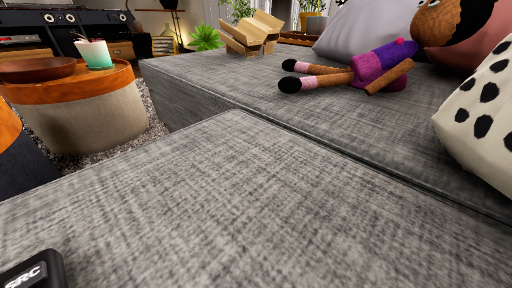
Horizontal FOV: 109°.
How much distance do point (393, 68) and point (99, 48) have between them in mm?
1130

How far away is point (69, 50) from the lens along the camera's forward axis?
5.714ft

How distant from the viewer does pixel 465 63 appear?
47.6 cm

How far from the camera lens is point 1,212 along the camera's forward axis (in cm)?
16.8

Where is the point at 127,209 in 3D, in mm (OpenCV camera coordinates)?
(-118, 60, 169)

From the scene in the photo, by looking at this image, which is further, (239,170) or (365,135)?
(365,135)

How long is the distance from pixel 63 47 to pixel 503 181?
270.8 centimetres

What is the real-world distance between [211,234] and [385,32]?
2.086 feet

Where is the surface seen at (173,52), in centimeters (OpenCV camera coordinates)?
(-87.6, -97.2, 194.7)

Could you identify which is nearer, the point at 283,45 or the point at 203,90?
the point at 203,90

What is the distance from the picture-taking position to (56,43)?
164.9 cm

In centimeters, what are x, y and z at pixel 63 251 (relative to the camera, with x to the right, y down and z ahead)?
(-14.6, 8.2, 13.9)

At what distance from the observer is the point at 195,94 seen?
1.589 ft

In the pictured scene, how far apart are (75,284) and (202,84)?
1.407 ft

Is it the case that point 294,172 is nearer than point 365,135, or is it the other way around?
point 294,172

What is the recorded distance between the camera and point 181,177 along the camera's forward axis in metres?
0.20

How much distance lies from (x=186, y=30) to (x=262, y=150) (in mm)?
3057

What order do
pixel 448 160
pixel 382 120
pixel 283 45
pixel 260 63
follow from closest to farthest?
pixel 448 160, pixel 382 120, pixel 260 63, pixel 283 45

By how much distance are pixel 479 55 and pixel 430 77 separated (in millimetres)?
92

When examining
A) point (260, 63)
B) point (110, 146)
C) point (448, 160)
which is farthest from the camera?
point (110, 146)

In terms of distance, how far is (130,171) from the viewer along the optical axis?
0.21 m

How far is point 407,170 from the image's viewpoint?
22.6 cm

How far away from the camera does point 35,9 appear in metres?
1.49
